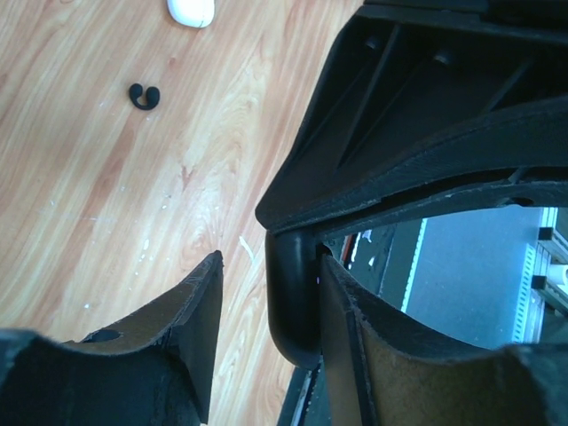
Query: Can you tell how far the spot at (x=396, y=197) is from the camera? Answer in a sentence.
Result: The spot at (x=396, y=197) lies at roughly 4.8 in from the camera.
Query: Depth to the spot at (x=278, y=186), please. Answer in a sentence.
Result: In camera coordinates, the spot at (x=278, y=186) has a depth of 5.7 in.
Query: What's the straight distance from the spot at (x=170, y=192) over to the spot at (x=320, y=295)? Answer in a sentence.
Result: The distance from the spot at (x=170, y=192) to the spot at (x=320, y=295) is 10.5 in.
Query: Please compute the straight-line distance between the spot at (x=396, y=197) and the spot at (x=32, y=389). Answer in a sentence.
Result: The spot at (x=32, y=389) lies at a distance from the spot at (x=396, y=197) of about 4.2 in.
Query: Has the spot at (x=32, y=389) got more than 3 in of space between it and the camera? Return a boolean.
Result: False
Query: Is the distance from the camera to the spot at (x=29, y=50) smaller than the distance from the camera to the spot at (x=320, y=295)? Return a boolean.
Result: False
